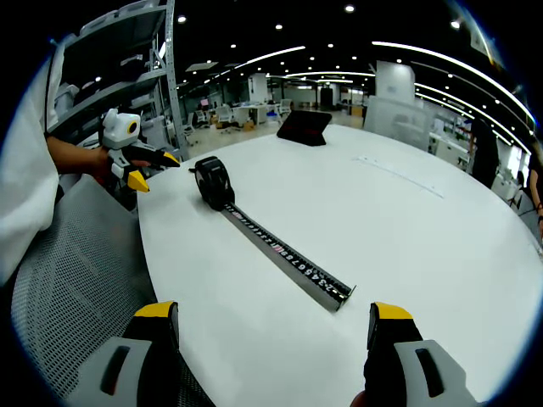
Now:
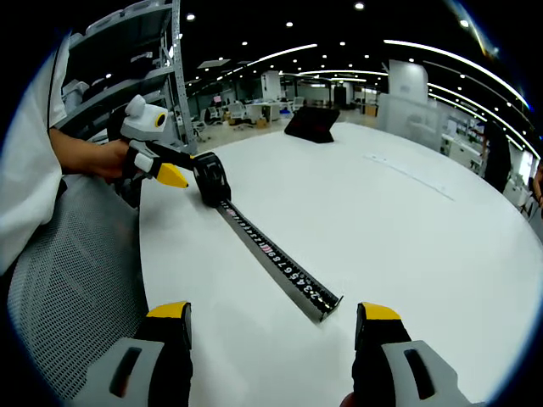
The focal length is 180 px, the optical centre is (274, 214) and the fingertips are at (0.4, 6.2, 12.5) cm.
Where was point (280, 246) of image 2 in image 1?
[290, 245]
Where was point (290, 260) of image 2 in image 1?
[302, 258]
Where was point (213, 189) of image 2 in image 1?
[217, 193]
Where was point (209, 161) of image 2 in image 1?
[214, 165]
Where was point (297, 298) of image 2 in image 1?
[312, 291]
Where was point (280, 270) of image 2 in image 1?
[294, 267]
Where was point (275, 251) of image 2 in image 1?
[287, 250]
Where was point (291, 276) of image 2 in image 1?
[305, 272]
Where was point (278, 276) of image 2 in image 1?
[292, 273]
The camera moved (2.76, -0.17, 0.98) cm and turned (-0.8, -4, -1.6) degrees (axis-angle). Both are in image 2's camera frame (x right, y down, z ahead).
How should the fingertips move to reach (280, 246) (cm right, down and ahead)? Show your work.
Match in image 1: (290, 245)
Lens distortion: small
Without the rotation = (290, 245) rotated by (0.8, 4, 1.6) degrees = (302, 243)
Shift in x = 302 - 280 = 22 px
Pixels from centre = 302 - 274 = 28 px
Depth = (focal length × move right - pixels from centre × move ahead) / shift = (180 × 2.76 - 28 × 0.98) / 22 = (496.8 - 27.44) / 22 = 469.36 / 22 = 21.3 cm
Right of the camera = (x - centre x) × depth / focal length = (280 - 274) × 21.3 / 180 = 0.7 cm
Down from the camera = (y - centre y) × depth / focal length = (246 - 214) × 21.3 / 180 = 3.8 cm
From the fingertips = (right, down, depth) - fingertips = (0.7, 3.8, 21.3) - (0.4, 6.2, 12.5) = (0.3, -2.4, 8.8) cm
If I closed now, would that point be between the fingertips? no
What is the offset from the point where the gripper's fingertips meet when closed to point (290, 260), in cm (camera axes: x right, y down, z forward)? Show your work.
Match in image 1: (302, 258)
Lens distortion: small
Without the rotation = (302, 258) rotated by (0.8, 4, 1.6) degrees = (314, 257)
Shift in x = 314 - 290 = 24 px
Pixels from centre = 314 - 274 = 40 px
Depth = (focal length × move right - pixels from centre × move ahead) / shift = (180 × 2.76 - 40 × 0.98) / 24 = (496.8 - 39.2) / 24 = 457.6 / 24 = 19.1 cm
Right of the camera ≈ 1.8 cm
Down from the camera ≈ 5.0 cm
From the fingertips = (right, down, depth) - fingertips = (1.8, 5.0, 19.1) - (0.4, 6.2, 12.5) = (1.4, -1.2, 6.6) cm
If I closed now, would that point be between the fingertips? no
